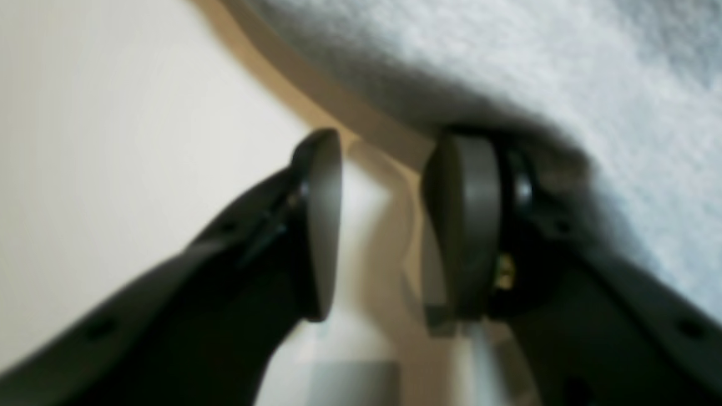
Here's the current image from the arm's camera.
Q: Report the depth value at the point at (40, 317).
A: Along the camera's viewing axis, the point at (40, 317) is 13.7 cm out.
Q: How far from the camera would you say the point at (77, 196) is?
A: The camera is separated from the point at (77, 196) by 13.5 cm.
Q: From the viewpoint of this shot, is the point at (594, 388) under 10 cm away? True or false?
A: true
